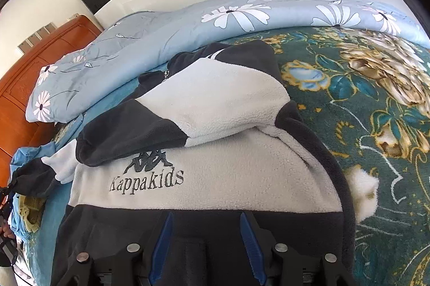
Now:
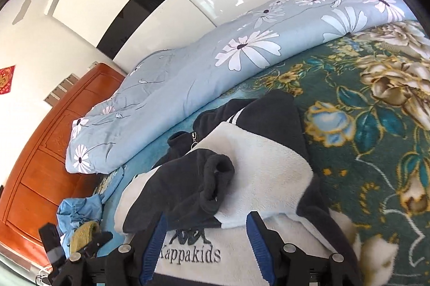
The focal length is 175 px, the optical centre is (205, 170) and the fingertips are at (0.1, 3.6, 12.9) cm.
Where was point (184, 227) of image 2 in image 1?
[142, 150]
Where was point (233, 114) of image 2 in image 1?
[213, 53]
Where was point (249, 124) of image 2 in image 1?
[229, 59]
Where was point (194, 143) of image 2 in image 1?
[167, 78]
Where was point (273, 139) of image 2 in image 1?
[251, 67]
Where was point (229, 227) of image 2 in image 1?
[196, 143]
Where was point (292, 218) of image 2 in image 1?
[269, 134]
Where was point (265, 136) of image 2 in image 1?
[244, 66]
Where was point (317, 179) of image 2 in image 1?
[294, 103]
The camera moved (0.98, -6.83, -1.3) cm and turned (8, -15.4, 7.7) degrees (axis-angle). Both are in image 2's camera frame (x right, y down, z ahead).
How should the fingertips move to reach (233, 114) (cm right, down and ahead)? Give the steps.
Match in image 1: (213, 53)
Lens distortion: too large to triangulate
Depth ~ 26.1 cm
Right of the camera ~ 4.3 cm
Down from the camera ~ -8.7 cm
Offset = (right, down, depth) - fingertips = (4.3, -8.7, 26.1) - (0.1, 3.6, 12.9) = (4.2, -12.3, 13.2) cm
Between the fingers? no
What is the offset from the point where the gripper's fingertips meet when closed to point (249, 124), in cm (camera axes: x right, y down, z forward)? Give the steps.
Match in image 1: (229, 59)
Lens distortion: too large to triangulate
Depth ~ 21.5 cm
Right of the camera ~ 5.7 cm
Down from the camera ~ -5.9 cm
Offset = (right, down, depth) - fingertips = (5.7, -5.9, 21.5) - (0.1, 3.6, 12.9) = (5.6, -9.5, 8.6) cm
Between the fingers? no
